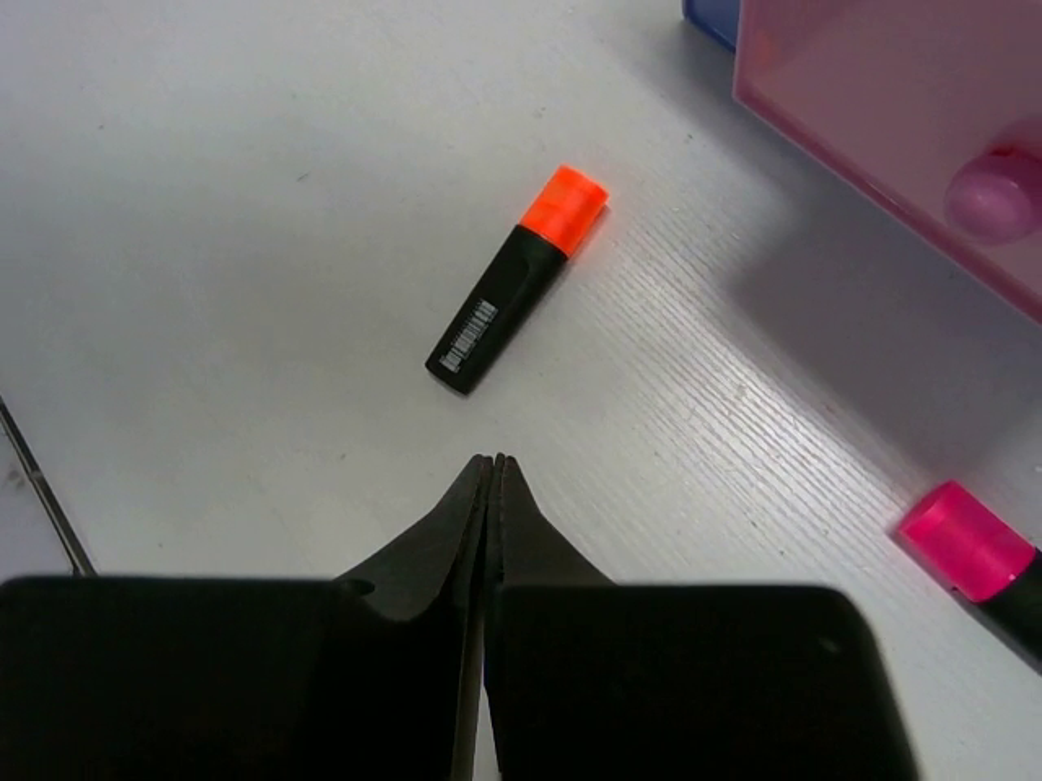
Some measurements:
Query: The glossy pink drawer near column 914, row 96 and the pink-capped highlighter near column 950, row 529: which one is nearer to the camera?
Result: The glossy pink drawer is closest.
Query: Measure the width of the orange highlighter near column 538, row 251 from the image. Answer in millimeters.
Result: Something like 26 millimeters.
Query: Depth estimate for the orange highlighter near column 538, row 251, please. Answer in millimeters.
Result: It's 266 millimeters away.
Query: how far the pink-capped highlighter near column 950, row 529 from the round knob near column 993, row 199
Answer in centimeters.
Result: Looks like 13.0 centimeters.
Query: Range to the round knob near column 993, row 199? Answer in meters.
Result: I'd estimate 0.125 meters.
